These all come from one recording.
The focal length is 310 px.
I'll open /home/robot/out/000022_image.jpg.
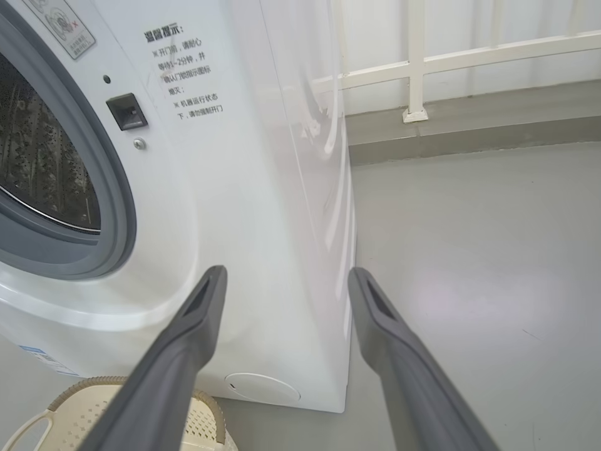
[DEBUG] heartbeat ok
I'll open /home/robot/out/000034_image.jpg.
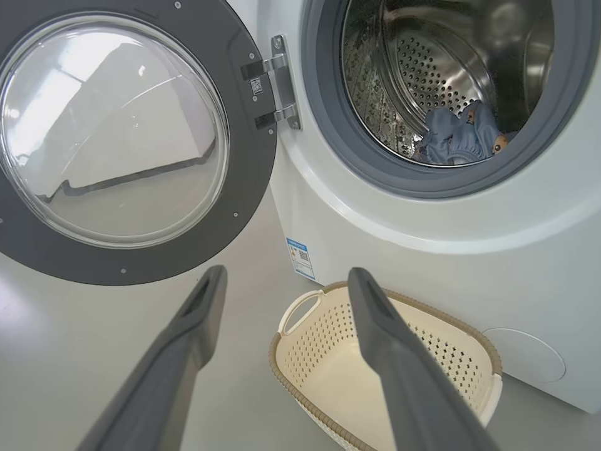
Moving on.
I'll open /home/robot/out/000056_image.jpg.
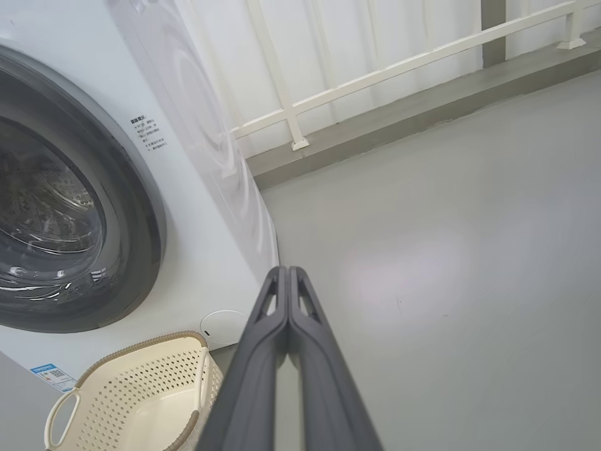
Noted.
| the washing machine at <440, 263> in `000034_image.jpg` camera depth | 0.434 metres |
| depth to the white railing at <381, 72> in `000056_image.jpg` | 1.111 metres |
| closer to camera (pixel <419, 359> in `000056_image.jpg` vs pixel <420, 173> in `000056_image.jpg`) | Pixel <419, 359> in `000056_image.jpg` |
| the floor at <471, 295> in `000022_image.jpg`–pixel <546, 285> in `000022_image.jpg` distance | 0.118 metres |
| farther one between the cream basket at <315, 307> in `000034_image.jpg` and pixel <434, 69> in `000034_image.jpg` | Pixel <434, 69> in `000034_image.jpg` |
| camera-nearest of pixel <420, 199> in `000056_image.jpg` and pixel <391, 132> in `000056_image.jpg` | Pixel <420, 199> in `000056_image.jpg` |
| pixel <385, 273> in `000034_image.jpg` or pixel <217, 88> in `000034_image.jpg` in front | Pixel <217, 88> in `000034_image.jpg` |
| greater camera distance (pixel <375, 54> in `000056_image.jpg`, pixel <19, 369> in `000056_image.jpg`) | Pixel <375, 54> in `000056_image.jpg` |
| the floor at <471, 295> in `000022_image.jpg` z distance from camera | 0.536 metres |
